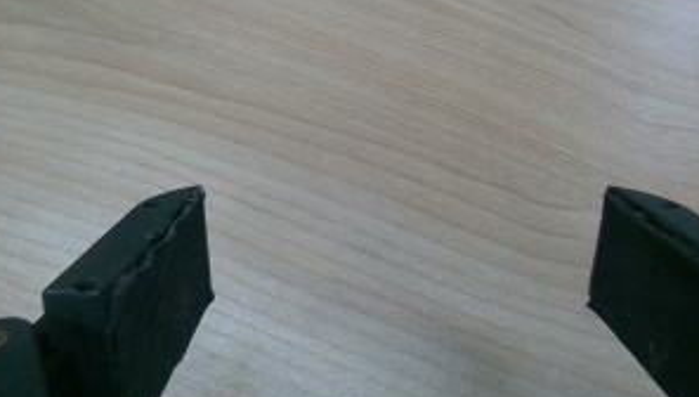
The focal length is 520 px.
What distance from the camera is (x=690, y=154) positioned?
0.563ft

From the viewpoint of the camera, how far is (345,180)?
0.517ft

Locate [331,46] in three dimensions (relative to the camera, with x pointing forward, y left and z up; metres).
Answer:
(0.190, 0.007, 0.057)

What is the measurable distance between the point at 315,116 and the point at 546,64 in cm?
9.2

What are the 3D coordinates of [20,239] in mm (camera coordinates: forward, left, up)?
(140, 90, -11)

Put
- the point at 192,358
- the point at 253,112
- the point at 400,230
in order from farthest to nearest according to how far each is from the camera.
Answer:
the point at 253,112 → the point at 400,230 → the point at 192,358

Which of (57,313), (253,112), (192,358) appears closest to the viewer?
(57,313)

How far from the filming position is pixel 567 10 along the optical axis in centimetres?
21.1

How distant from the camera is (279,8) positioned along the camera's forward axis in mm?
200

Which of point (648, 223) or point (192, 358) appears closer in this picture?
point (648, 223)

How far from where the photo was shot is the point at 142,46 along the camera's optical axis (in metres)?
0.184

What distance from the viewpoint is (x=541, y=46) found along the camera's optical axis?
0.197 m

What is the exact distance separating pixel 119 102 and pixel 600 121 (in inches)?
6.47

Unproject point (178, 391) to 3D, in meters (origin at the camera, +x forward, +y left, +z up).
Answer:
(0.122, 0.040, -0.045)

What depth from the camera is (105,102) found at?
169 mm

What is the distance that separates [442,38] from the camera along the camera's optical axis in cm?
19.6

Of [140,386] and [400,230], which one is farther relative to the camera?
[400,230]

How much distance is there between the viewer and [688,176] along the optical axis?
16.7 cm

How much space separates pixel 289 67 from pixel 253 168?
46 mm

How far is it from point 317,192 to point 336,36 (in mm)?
71

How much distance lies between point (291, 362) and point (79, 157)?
0.298 ft

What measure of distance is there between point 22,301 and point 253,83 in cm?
9.5

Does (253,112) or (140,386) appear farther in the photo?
(253,112)
